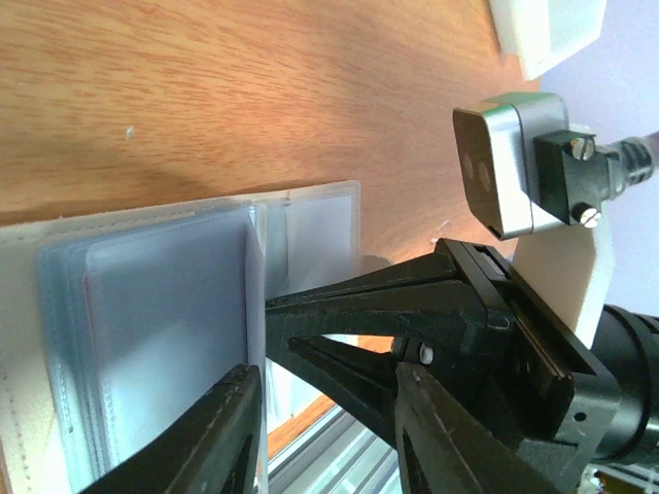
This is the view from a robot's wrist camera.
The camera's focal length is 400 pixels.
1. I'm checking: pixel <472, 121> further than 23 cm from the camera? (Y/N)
N
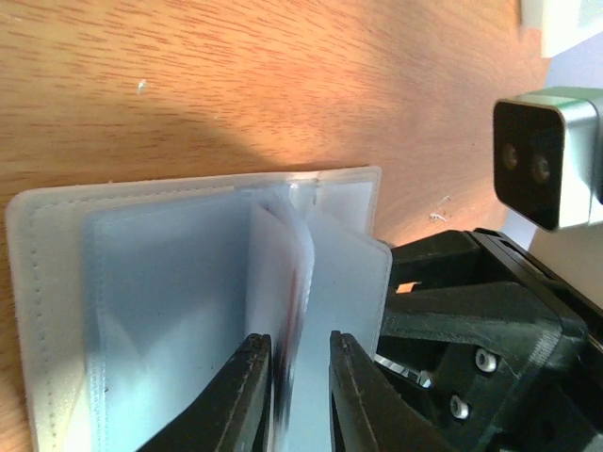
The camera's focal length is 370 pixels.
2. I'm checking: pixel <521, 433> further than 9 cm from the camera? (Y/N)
Y
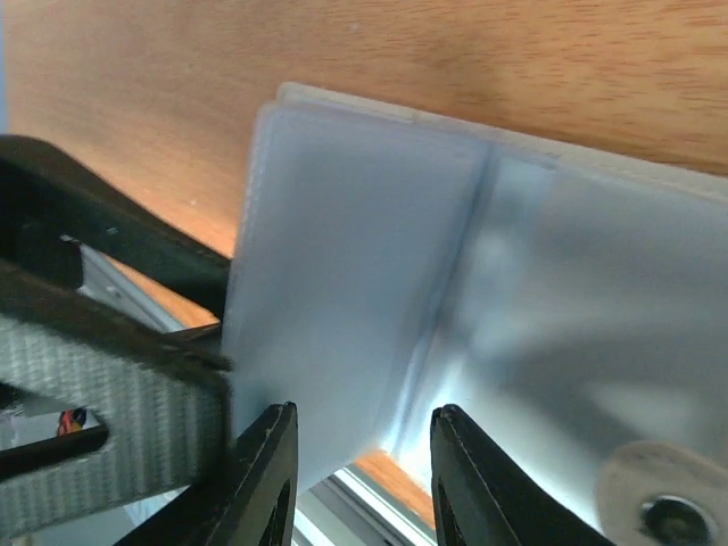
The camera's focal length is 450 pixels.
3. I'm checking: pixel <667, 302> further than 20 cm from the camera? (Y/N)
N
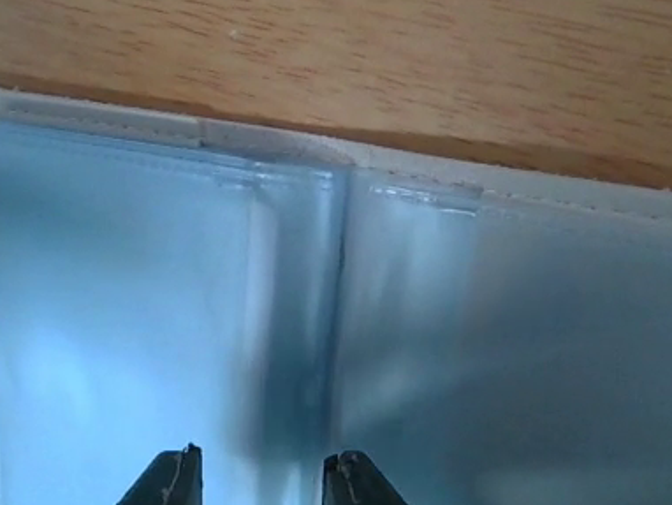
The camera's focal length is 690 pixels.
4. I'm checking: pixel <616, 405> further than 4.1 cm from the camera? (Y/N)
Y
